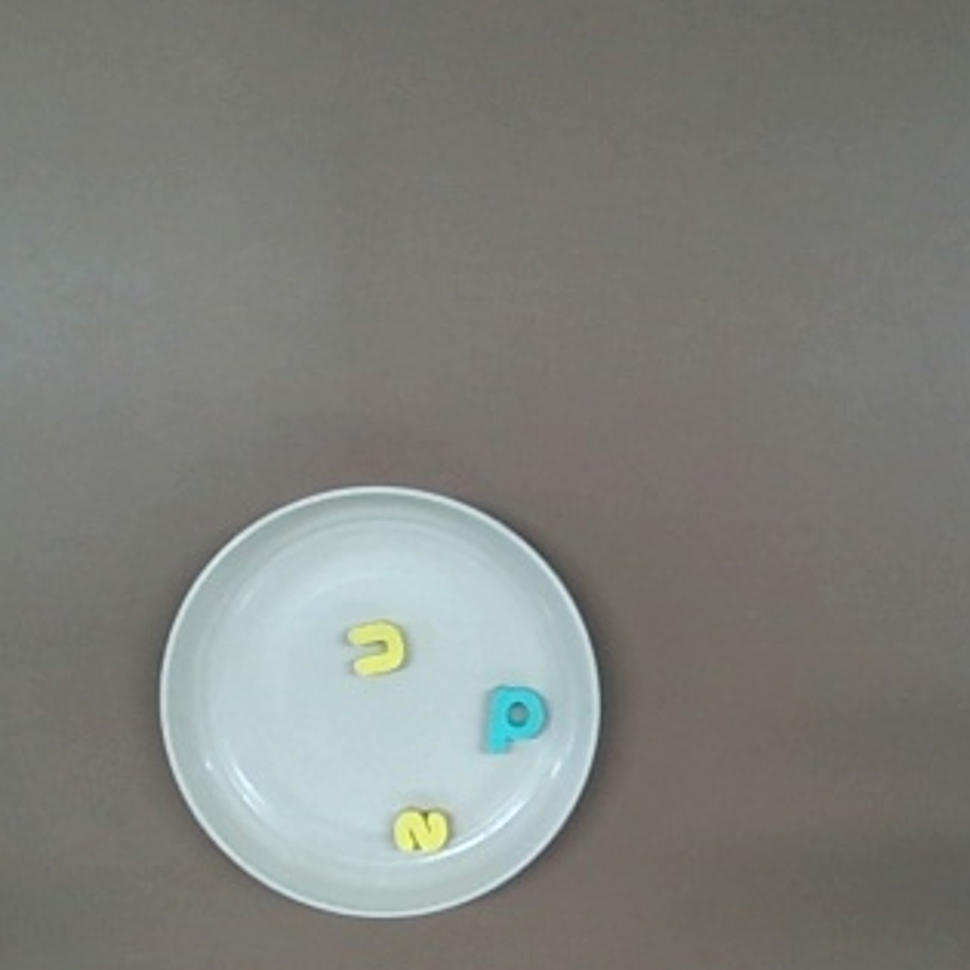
Q1. Looking at the beige plate, how wide is it? I need it in inches. Leave out the unit.
A1. 7.8

